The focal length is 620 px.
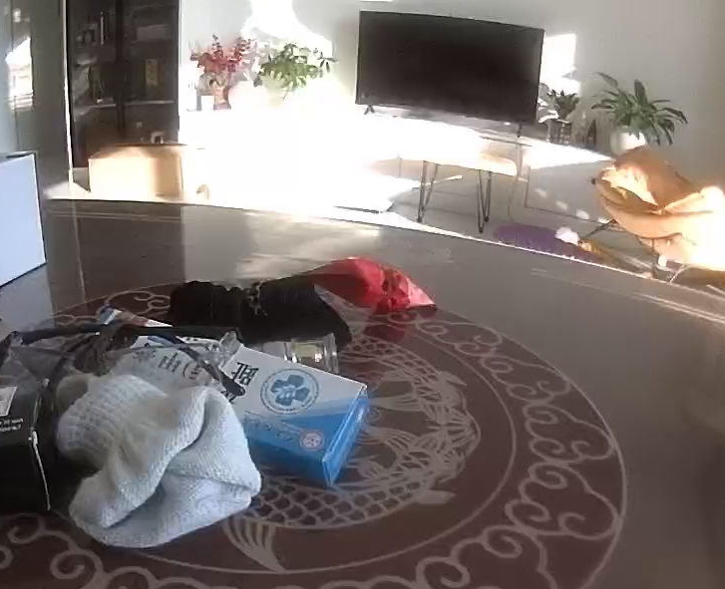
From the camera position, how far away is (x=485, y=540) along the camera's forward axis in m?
0.21

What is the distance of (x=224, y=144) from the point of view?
319.0cm

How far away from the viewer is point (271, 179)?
316.8 cm

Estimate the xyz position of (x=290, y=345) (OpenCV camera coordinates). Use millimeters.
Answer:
(-35, 24, 295)

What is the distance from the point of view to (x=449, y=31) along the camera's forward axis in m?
2.85

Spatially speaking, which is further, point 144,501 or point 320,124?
point 320,124

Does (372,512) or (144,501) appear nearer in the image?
(144,501)

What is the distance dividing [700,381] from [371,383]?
0.23 m

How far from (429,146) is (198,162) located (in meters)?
1.20

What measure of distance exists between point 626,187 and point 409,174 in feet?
3.82

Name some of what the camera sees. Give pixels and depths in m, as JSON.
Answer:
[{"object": "blue-and-white carton", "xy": [307, 410], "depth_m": 0.238}, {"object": "cloth", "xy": [160, 460], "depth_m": 0.188}]

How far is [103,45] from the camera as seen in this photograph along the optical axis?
3256 millimetres

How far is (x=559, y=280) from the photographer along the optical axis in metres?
0.51

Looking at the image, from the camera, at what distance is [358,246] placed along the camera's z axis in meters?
0.55

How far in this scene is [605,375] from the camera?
0.36 metres

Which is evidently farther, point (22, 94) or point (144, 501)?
point (22, 94)

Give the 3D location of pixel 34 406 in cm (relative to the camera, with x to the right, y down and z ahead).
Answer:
(-12.9, 3.9, 21.5)

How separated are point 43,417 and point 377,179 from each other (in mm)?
2885
